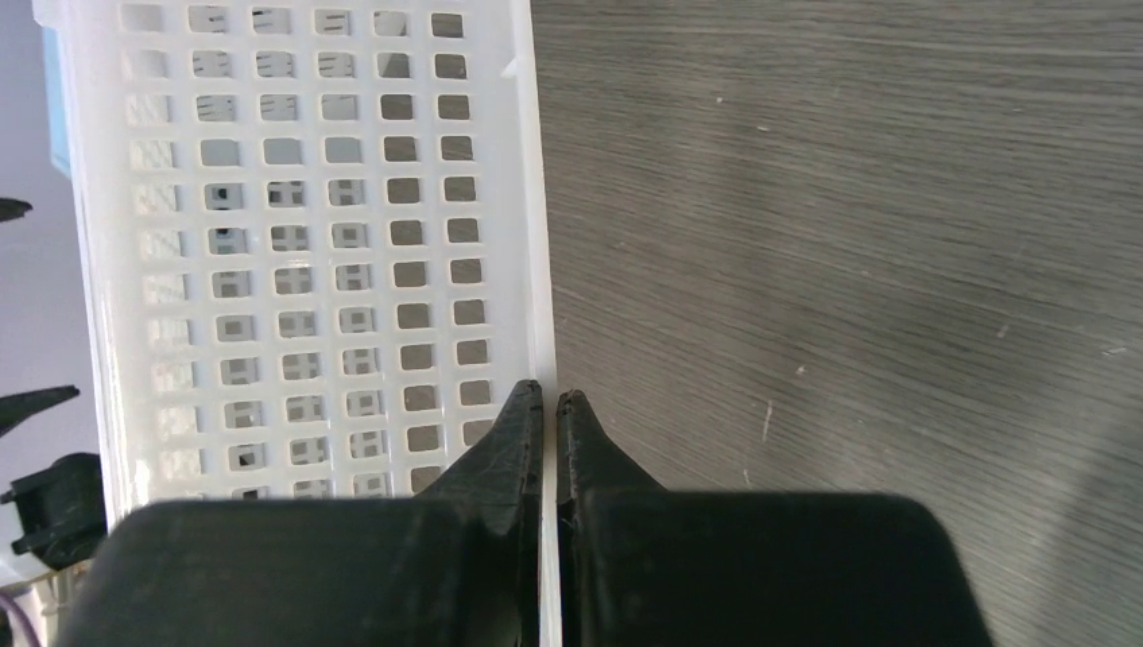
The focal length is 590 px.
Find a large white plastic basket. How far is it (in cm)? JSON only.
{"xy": [307, 171], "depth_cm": 15.2}
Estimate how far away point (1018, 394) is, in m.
0.176
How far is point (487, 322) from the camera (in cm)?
15.9
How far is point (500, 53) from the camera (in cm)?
15.4
